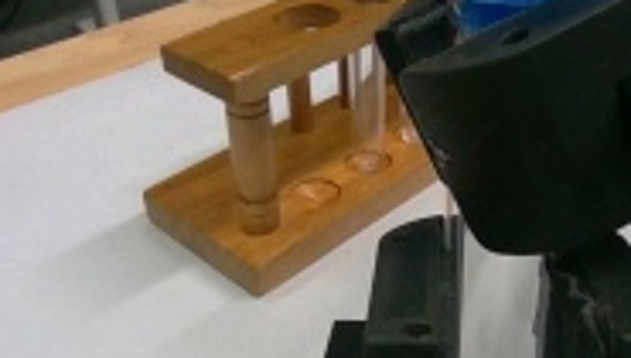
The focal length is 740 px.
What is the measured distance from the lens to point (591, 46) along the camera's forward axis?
6.7 centimetres

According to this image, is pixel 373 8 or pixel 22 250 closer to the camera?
pixel 373 8

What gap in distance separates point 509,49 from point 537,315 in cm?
3.3

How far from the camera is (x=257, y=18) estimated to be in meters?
0.257

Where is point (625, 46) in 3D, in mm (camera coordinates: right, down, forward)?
(29, -12, 67)

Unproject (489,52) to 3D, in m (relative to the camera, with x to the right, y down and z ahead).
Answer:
(0.016, -0.012, 0.069)

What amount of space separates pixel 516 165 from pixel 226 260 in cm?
21.1

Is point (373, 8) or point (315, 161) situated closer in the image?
point (373, 8)

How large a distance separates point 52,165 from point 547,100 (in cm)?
30.9

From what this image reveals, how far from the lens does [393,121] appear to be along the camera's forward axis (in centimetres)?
33.4

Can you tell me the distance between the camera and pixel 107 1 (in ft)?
5.929

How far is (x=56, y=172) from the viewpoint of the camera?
0.343 meters

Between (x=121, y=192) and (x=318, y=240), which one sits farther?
(x=121, y=192)

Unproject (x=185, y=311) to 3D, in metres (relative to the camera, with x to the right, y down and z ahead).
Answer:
(-0.045, 0.047, 0.266)

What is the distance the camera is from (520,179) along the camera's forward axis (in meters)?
0.073

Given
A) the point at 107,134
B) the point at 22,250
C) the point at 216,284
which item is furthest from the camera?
the point at 107,134

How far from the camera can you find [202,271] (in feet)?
0.927

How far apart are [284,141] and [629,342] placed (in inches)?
10.37

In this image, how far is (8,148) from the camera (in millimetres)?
360

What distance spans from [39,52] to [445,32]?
442 millimetres

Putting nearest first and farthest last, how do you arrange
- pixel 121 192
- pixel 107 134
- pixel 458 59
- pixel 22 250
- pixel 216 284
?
pixel 458 59, pixel 216 284, pixel 22 250, pixel 121 192, pixel 107 134

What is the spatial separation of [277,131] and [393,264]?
244 millimetres

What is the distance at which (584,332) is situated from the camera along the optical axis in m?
0.075
